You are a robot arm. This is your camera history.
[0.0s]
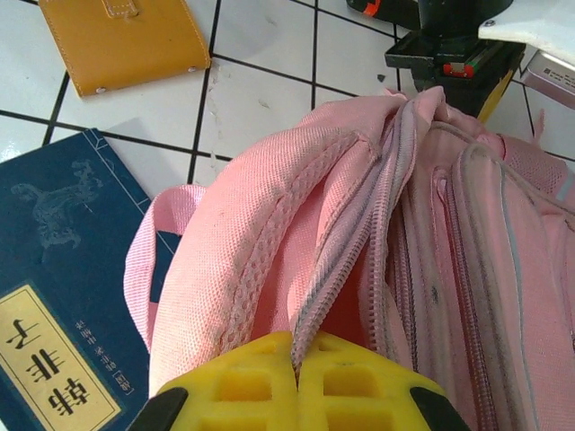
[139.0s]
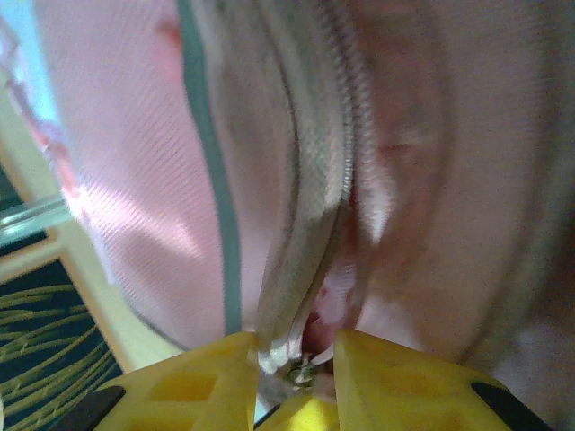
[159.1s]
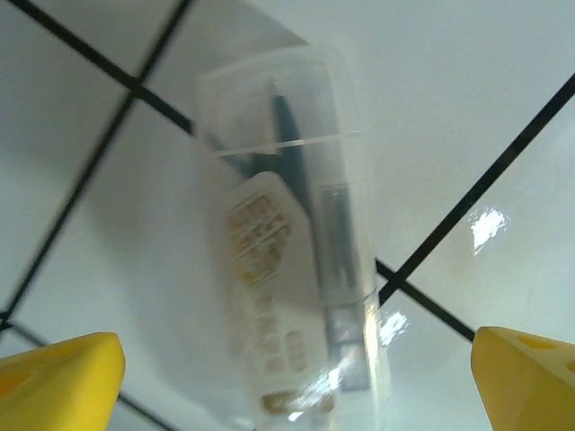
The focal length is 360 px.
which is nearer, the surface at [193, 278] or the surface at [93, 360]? the surface at [93, 360]
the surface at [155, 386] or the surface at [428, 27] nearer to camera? the surface at [428, 27]
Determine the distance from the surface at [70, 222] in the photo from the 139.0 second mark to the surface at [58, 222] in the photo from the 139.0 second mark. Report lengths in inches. approximately 0.8 inches
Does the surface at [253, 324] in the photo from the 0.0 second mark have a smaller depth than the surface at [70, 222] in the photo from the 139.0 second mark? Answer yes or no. yes
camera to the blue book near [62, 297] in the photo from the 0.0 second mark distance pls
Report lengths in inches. approximately 8.3 inches
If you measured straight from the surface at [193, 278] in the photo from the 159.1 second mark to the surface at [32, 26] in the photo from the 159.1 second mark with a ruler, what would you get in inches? approximately 3.6 inches
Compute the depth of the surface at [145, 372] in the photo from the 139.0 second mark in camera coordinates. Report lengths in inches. approximately 2.7 inches
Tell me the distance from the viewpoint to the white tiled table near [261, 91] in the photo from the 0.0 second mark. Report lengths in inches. approximately 12.6 inches
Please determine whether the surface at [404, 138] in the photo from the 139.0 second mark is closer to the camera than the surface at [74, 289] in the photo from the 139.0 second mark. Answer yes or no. yes
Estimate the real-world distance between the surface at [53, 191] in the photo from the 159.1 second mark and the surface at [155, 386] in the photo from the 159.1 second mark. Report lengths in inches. approximately 3.1 inches
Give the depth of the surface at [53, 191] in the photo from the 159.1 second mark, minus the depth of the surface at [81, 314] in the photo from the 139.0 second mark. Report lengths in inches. -20.9 inches
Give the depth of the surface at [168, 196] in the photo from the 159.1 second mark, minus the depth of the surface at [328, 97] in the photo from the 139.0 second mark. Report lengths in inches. 1.1 inches
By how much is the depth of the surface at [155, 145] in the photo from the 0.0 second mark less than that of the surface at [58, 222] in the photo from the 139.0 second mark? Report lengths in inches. 16.6 inches
